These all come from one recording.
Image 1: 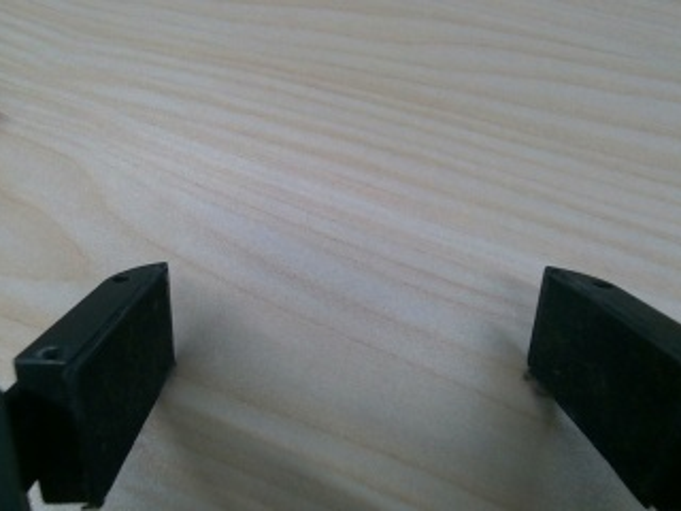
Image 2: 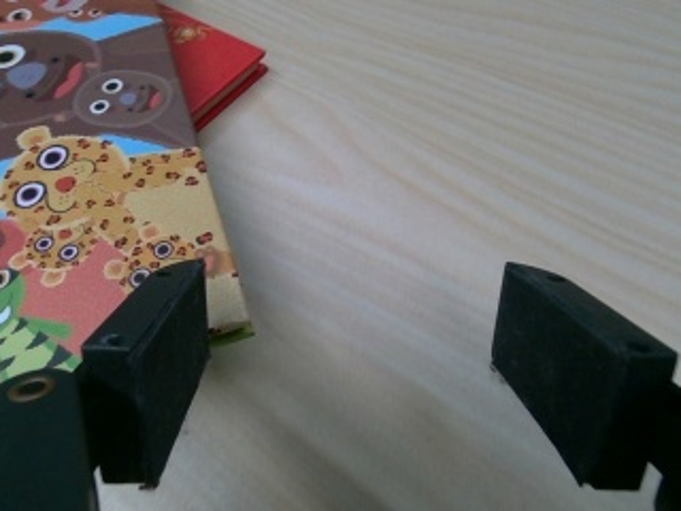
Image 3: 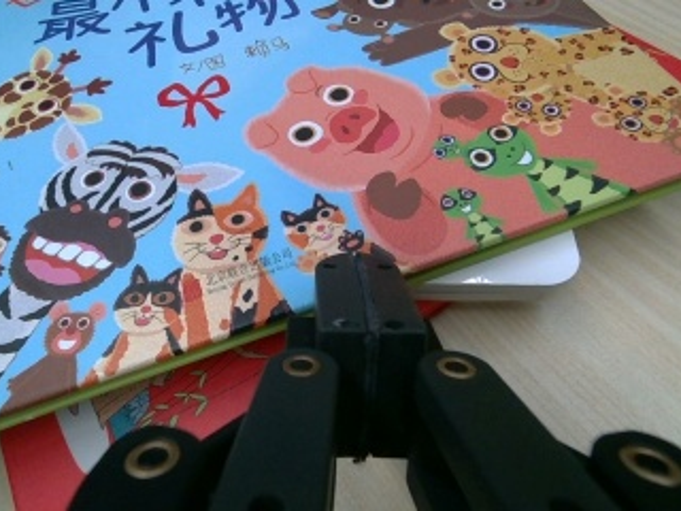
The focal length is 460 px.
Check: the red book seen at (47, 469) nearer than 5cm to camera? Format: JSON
{"estimate": false}

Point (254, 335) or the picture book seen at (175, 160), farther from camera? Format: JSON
{"estimate": "picture book seen at (175, 160)"}

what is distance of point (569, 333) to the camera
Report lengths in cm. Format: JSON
{"estimate_cm": 13.3}

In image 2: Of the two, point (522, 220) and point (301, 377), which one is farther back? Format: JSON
{"estimate": "point (522, 220)"}

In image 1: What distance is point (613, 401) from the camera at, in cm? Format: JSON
{"estimate_cm": 7.2}

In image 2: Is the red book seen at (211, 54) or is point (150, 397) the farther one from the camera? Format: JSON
{"estimate": "red book seen at (211, 54)"}

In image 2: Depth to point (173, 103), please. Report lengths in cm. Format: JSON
{"estimate_cm": 15.6}

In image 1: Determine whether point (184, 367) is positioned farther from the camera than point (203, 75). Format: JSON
{"estimate": false}

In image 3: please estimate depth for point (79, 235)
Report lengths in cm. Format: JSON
{"estimate_cm": 10.0}

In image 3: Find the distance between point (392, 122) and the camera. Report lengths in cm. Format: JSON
{"estimate_cm": 11.9}

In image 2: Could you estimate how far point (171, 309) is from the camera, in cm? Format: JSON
{"estimate_cm": 7.4}

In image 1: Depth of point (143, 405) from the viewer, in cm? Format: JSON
{"estimate_cm": 7.6}

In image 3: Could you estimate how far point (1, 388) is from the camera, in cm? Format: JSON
{"estimate_cm": 8.6}

